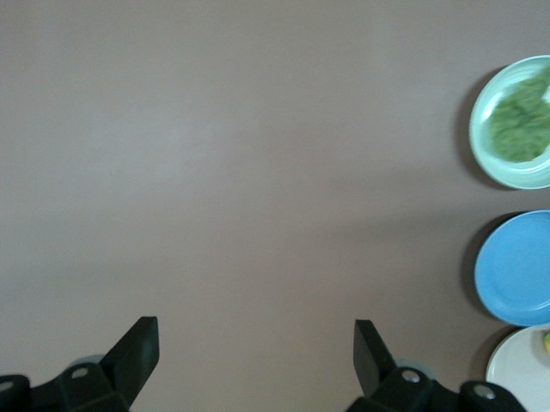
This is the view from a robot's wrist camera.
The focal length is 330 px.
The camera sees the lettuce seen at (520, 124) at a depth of 51.4cm.
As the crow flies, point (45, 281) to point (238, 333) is 35.3cm.
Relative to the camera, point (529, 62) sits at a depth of 49.1cm.
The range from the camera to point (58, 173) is 55.5cm.
